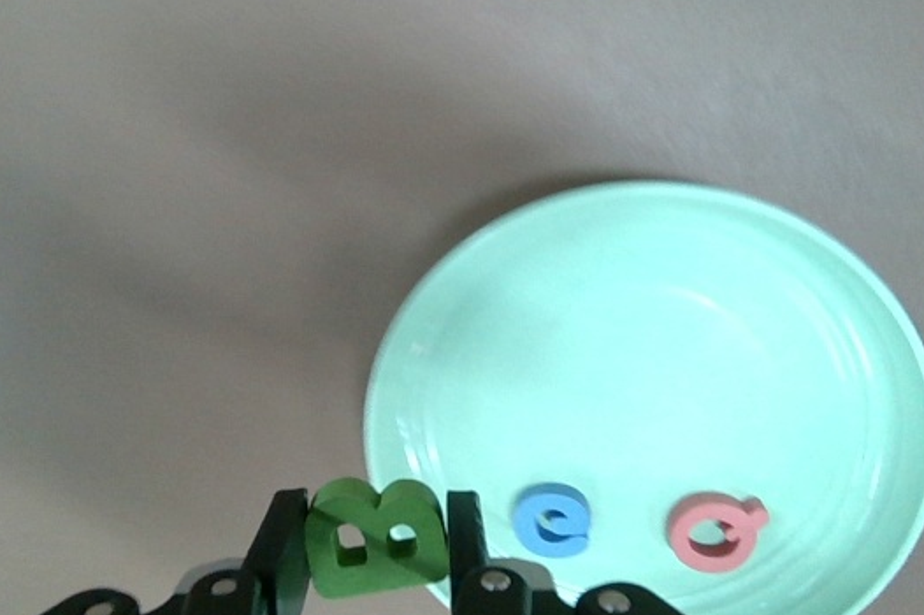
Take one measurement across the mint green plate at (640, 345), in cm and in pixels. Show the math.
True size ≈ 19.1 cm
Edge pixels: (442, 263), (912, 545)
Size in pixels = √((912 − 442)² + (545 − 263)²) = 548 px
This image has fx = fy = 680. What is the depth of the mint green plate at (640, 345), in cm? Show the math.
Depth = focal length × true size / size in pixels = 680 × 19.1 / 548 = 23.7 cm
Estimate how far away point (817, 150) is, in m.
0.232
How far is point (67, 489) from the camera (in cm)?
32.3
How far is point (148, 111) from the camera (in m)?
0.268
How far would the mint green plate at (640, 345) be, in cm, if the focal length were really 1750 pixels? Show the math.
Depth = focal length × true size / size in pixels = 1750 × 19.1 / 548 = 61.0 cm
